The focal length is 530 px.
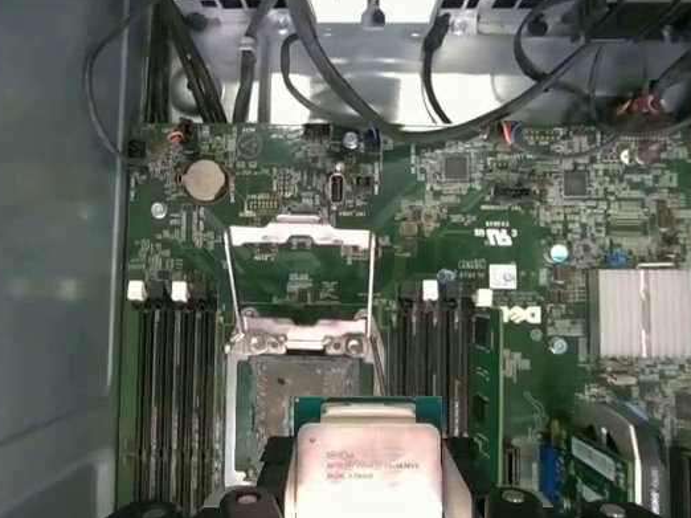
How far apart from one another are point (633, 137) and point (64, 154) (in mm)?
257

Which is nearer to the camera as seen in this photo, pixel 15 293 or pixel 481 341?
pixel 15 293

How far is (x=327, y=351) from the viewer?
248mm

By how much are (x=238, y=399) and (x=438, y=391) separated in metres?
0.09

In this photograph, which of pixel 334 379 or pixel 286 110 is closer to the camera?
pixel 334 379

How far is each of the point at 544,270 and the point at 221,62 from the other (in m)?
0.20

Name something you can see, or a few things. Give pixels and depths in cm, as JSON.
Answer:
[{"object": "silver heatsink", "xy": [640, 314], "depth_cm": 24.0}, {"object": "cpu cover", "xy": [299, 269], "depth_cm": 25.5}]

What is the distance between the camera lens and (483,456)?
0.750 ft

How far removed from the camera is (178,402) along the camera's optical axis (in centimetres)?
25.1

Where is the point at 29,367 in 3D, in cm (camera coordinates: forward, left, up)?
(18.6, 11.4, -3.9)

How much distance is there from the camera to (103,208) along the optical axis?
0.791 ft

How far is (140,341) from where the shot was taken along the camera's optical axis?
0.25 m

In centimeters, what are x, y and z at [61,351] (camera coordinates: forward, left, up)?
(20.7, 11.3, -3.7)

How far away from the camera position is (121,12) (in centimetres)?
25.2

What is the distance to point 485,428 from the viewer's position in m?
0.23

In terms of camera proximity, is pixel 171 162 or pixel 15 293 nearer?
pixel 15 293

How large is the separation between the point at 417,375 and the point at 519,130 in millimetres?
123

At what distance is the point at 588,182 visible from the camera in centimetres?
25.6
